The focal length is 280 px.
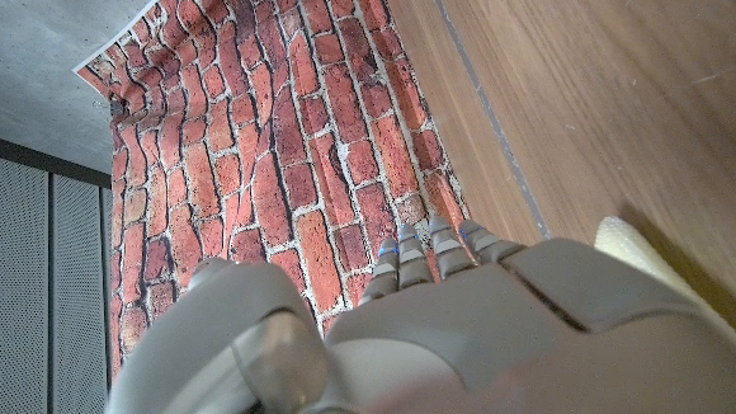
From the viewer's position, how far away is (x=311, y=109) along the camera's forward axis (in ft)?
2.06

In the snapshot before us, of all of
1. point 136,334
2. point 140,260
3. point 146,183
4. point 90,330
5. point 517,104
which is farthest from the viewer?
point 90,330

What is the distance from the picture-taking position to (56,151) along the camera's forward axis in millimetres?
1211

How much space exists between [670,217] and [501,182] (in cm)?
20.3

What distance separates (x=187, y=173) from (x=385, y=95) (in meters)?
0.51

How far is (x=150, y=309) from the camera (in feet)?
2.03

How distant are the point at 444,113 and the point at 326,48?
0.35 metres

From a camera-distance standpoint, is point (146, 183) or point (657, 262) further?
point (146, 183)

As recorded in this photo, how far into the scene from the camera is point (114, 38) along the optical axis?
889 mm

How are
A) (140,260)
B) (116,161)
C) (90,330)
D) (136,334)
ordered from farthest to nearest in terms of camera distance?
(90,330) > (116,161) > (140,260) > (136,334)

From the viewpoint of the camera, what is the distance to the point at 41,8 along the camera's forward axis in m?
0.80

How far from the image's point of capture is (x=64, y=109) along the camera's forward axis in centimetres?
106.2

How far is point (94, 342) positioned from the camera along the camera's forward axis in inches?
44.06

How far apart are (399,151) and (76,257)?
1.42 metres

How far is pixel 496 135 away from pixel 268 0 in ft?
2.73

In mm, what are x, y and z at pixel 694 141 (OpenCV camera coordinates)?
(137, -25, 119)

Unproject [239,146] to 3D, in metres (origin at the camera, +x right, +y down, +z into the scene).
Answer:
(-0.319, -0.136, 0.706)

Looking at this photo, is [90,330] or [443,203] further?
[90,330]

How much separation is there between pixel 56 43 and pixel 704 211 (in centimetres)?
140.2

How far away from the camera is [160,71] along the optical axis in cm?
86.2

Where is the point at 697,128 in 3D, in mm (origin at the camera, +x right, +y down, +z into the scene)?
(135, -29, 117)

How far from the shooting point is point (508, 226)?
36.6 centimetres

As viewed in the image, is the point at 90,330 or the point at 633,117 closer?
the point at 633,117
